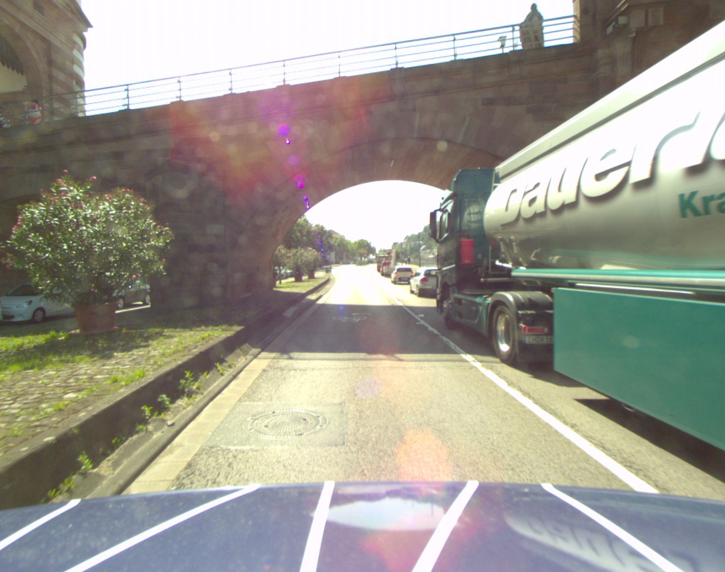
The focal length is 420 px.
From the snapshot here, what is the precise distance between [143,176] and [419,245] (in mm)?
31662

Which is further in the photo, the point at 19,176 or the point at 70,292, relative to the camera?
the point at 19,176

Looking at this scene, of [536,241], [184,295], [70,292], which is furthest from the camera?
[184,295]

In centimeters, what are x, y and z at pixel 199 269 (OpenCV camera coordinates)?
(-516, -51, 1298)

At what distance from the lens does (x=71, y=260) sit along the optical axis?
712cm

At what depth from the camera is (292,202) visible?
16141 millimetres

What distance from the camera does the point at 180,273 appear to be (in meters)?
12.5

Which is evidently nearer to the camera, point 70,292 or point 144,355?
point 144,355

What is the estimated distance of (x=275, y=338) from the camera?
382 inches

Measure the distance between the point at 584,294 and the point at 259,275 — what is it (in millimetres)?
15326

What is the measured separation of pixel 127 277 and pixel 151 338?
1.27m

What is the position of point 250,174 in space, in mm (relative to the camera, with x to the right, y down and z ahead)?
(-3726, -3667, 13509)

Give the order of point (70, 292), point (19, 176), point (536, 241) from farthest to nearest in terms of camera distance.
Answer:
point (19, 176)
point (70, 292)
point (536, 241)

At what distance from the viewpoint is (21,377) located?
502 centimetres

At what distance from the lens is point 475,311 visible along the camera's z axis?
26.3ft

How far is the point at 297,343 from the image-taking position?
364 inches

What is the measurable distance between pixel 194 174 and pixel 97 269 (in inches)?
243

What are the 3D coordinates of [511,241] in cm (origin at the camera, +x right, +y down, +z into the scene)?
(235, -72, 696)

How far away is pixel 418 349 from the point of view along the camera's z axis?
8.63m

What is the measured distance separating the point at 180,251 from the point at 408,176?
10425mm

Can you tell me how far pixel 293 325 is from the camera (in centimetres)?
1193

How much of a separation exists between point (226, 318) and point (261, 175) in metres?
5.24

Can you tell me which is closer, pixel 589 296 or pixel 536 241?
pixel 589 296
